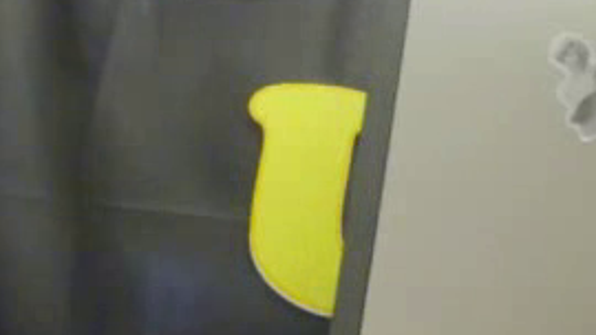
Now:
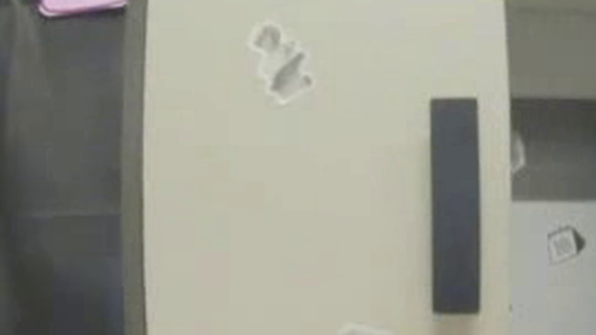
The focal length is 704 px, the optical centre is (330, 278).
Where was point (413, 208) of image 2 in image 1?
out of view
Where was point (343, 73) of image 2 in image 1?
out of view
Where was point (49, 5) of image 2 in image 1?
out of view
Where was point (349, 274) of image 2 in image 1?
out of view
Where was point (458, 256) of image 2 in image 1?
out of view
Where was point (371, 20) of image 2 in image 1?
out of view
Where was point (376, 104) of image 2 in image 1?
out of view
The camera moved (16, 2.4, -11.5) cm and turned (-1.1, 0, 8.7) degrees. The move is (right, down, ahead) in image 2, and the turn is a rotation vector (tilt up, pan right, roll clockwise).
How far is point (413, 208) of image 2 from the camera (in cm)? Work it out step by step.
Same point in image 1: out of view, so can't triangulate
Depth ≈ 47.2 cm
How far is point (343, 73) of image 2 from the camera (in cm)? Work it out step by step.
Same point in image 1: out of view, so can't triangulate
Depth ≈ 47.2 cm
